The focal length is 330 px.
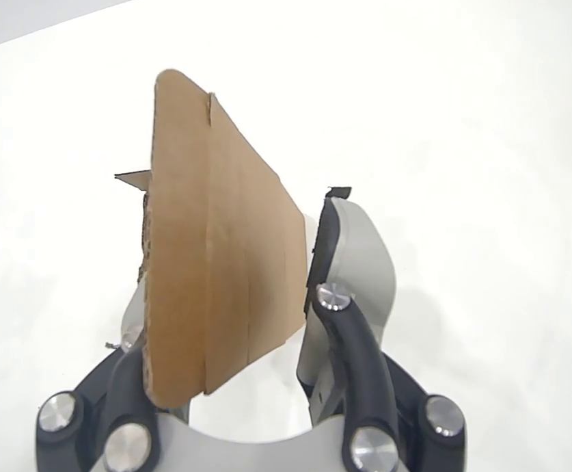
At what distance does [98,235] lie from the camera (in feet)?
0.95

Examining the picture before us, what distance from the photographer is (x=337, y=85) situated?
25.7cm

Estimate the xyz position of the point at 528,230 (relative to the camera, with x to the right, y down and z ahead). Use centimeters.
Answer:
(15.6, -0.4, 21.0)

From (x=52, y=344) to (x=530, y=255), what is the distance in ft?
1.27

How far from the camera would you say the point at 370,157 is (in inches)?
9.53

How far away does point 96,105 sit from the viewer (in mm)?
314

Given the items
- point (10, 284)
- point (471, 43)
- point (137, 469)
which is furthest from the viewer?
point (10, 284)

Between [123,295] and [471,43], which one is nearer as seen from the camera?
[471,43]

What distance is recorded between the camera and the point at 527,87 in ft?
0.72

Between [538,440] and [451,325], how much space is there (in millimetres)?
83

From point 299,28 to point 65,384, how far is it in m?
0.38

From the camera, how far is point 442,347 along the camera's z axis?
0.21m

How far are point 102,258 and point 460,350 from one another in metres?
0.29

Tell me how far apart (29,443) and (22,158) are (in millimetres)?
284

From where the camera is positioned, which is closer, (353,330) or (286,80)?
(353,330)

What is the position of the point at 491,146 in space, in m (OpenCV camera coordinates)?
(0.142, -0.062, 0.222)

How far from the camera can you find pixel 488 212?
0.712 ft

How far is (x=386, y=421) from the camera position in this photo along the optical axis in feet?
0.21

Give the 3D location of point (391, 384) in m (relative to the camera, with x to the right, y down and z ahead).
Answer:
(0.023, 0.032, 0.072)

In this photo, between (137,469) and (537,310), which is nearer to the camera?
(137,469)

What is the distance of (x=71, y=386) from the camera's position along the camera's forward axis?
27.4cm

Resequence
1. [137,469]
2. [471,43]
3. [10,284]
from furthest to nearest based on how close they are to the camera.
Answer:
1. [10,284]
2. [471,43]
3. [137,469]

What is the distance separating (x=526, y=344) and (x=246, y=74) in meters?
0.29
